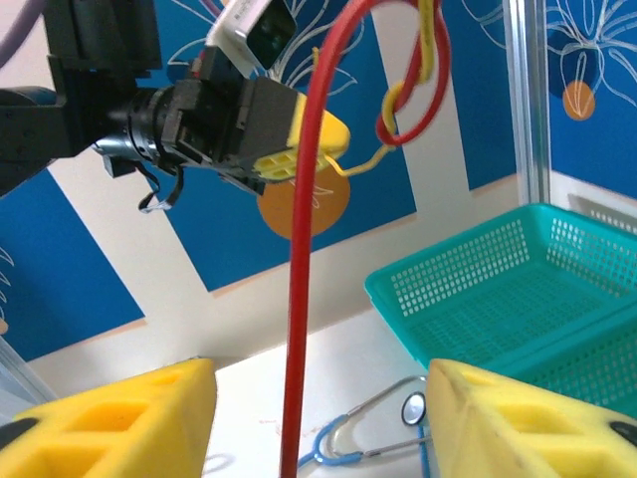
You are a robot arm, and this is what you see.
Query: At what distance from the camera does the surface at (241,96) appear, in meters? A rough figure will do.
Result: Approximately 0.26 meters.
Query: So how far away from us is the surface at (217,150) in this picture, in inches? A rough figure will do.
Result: Estimated at 10 inches.
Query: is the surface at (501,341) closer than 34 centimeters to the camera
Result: no
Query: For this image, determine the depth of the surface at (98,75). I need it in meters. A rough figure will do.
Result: About 0.28 meters.
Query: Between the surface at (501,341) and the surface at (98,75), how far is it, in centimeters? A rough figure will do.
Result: I'd say 59 centimeters.
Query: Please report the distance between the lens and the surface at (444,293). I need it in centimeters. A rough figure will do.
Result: Maybe 67 centimeters.
